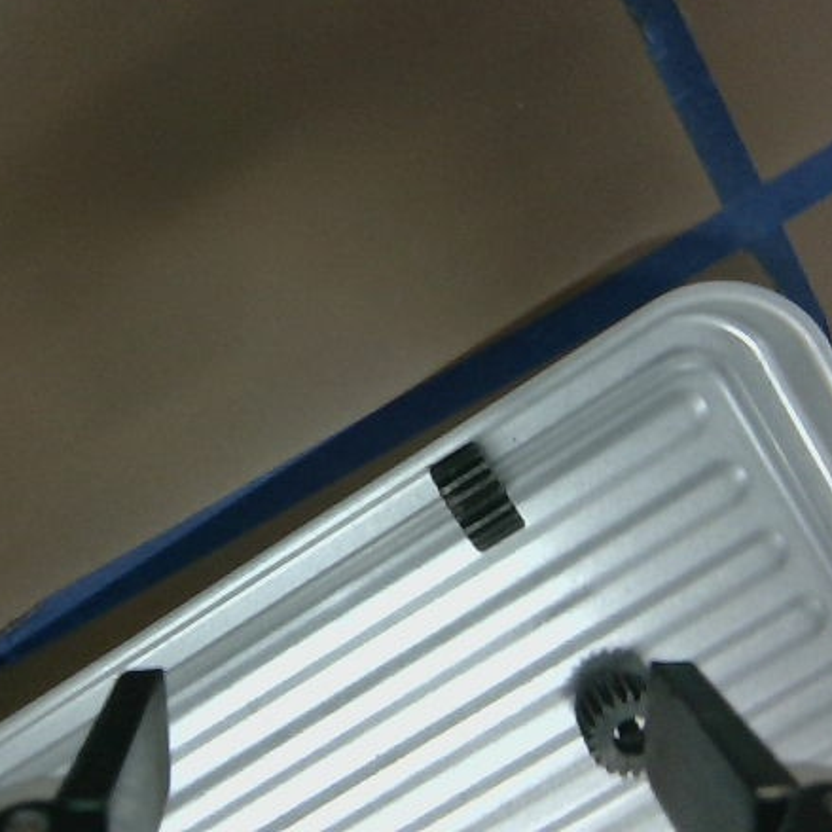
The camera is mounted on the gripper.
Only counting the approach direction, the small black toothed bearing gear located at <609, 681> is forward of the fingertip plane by 5 centimetres.
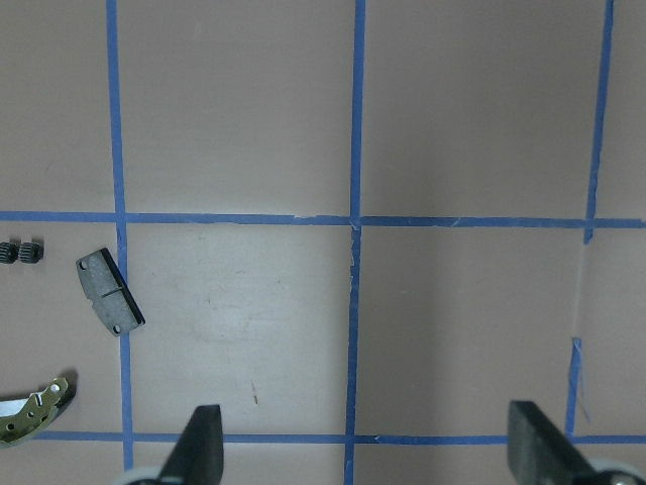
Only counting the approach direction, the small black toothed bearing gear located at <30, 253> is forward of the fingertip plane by 31 centimetres.
